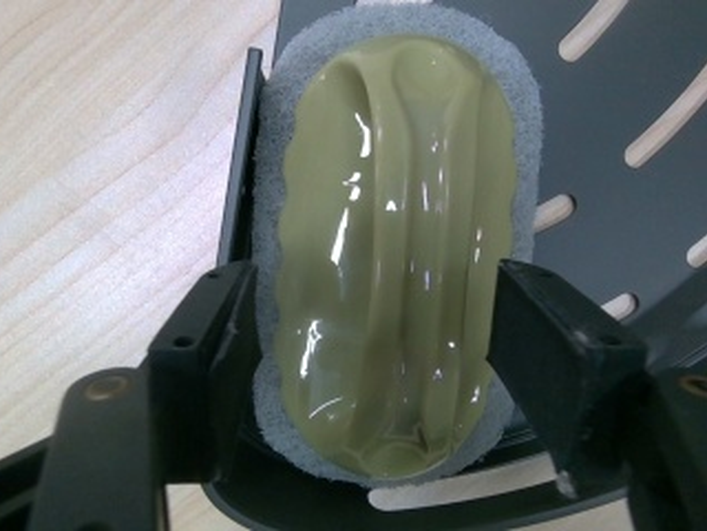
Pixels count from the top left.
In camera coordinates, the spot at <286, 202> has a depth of 12.8 centimeters.
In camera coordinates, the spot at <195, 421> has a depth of 7.2 centimeters.
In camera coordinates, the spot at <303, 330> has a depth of 12.4 centimeters.
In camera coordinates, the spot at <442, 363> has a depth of 11.8 centimeters.
